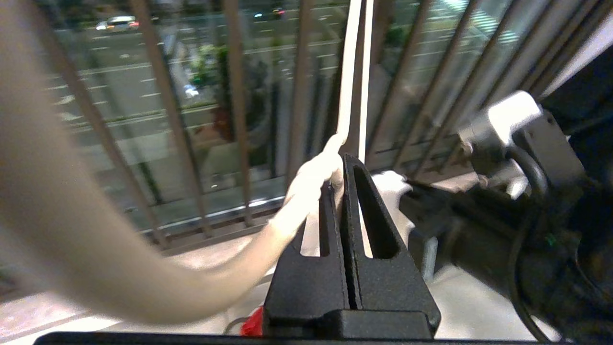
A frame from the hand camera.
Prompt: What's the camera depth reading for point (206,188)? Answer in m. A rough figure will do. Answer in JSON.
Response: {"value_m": 0.86}

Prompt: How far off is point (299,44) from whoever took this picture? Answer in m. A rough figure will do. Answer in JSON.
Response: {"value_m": 0.61}

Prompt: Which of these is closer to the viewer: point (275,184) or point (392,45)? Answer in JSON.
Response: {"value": "point (392,45)"}

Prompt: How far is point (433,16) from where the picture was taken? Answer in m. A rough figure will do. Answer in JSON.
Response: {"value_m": 0.67}

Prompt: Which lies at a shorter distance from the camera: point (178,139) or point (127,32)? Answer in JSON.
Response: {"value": "point (127,32)"}

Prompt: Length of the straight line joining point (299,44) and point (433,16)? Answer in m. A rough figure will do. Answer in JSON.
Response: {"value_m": 0.31}

